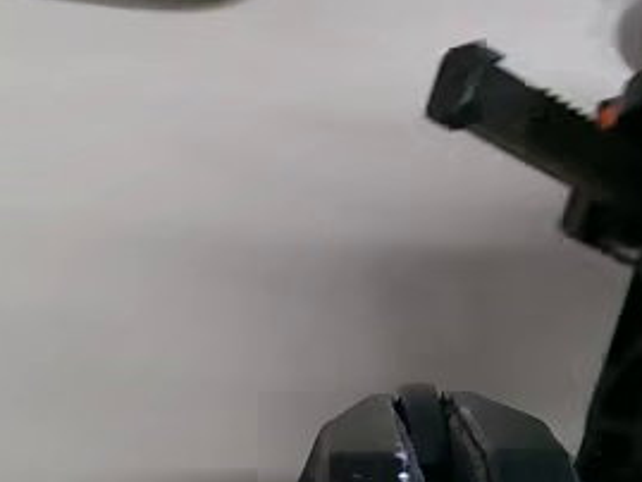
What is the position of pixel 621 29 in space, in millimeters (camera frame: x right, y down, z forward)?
(57, -39, 181)

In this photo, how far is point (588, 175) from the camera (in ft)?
0.558

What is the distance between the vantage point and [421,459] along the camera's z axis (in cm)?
8.3

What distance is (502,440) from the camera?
0.260 feet

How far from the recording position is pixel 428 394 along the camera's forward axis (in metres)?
0.094

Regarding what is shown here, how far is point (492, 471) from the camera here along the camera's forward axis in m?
0.074

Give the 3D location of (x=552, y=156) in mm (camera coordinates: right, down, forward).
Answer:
(41, -14, 166)

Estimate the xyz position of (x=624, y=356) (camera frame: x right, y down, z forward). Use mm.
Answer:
(55, 21, 167)

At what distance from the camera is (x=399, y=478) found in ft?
0.242

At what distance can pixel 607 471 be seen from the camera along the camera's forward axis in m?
0.163

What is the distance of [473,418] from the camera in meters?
0.085

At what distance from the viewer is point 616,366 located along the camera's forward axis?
0.168 meters
